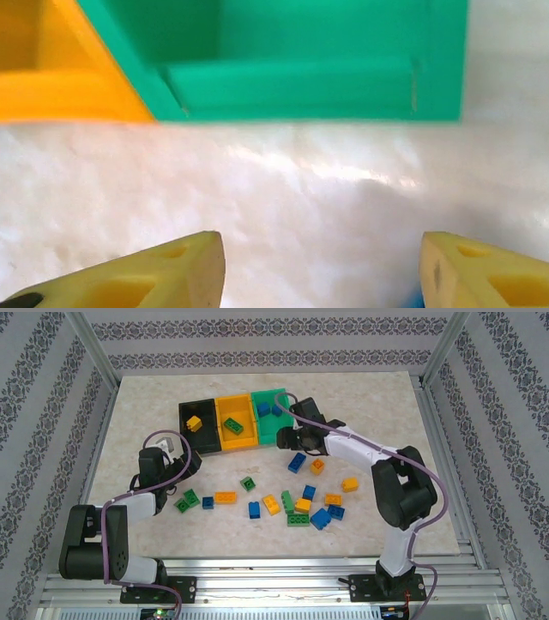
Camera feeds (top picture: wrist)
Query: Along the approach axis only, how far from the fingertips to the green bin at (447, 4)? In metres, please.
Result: 0.037
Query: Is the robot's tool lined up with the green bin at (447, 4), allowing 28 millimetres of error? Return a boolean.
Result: False
